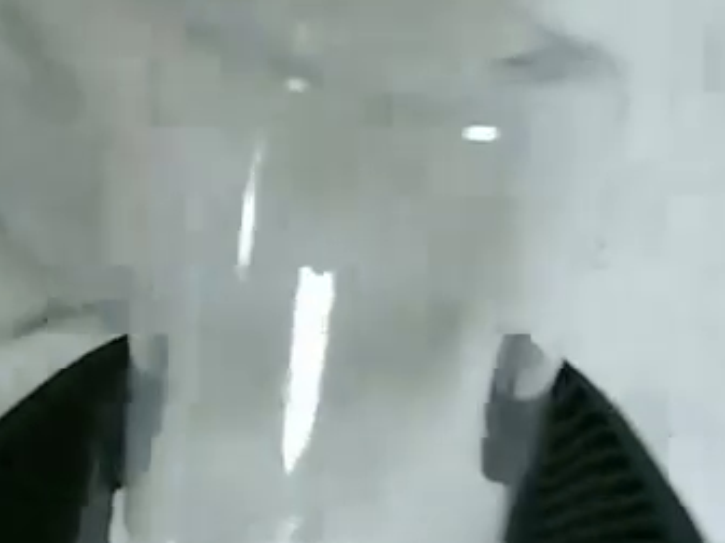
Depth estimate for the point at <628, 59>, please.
roughly 12.5 centimeters

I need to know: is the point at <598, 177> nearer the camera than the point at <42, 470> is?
no

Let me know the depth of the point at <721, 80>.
roughly 12.7 centimeters

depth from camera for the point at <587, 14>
roughly 12.2 centimeters

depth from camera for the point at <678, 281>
roughly 13.7 centimeters

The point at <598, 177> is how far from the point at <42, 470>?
roughly 7.9 centimeters

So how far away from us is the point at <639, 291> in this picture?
roughly 13.8 centimeters

